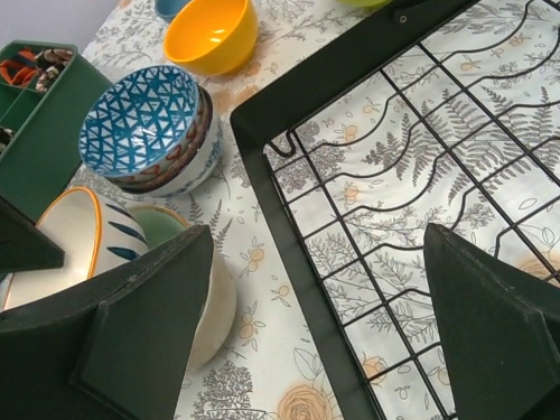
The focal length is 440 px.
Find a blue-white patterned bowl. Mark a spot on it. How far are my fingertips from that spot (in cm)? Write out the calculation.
Where the fingertips would meet: pixel (316, 235), depth ≈ 14.9 cm
Blue-white patterned bowl: pixel (139, 123), depth ≈ 43.0 cm
Forward = object depth - fingertip depth = 43.0 - 14.9 = 28.1 cm
Right of the fingertips ≈ -17.7 cm
Down from the fingertips ≈ -7.3 cm
Distance = √(forward² + right² + down²) = √(28.1² + (-17.7)² + (-7.3)²) = 34.0 cm
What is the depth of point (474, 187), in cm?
30.6
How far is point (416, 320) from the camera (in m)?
0.282
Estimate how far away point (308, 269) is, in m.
0.305
